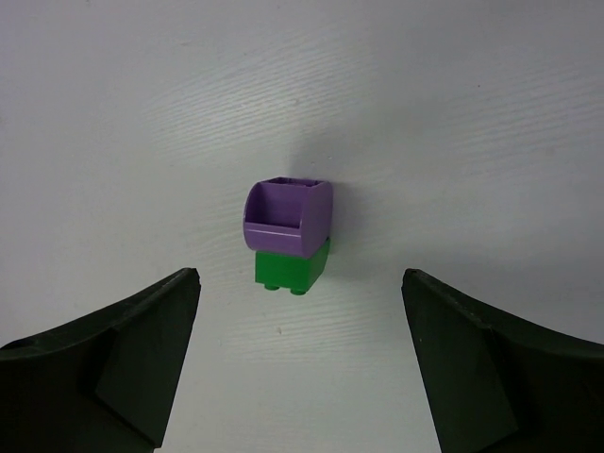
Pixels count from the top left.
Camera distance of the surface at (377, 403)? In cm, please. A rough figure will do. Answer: About 25 centimeters.
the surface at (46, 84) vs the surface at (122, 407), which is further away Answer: The surface at (46, 84).
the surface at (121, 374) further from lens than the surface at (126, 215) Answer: No.
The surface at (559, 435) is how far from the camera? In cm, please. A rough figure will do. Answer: About 6 centimeters.
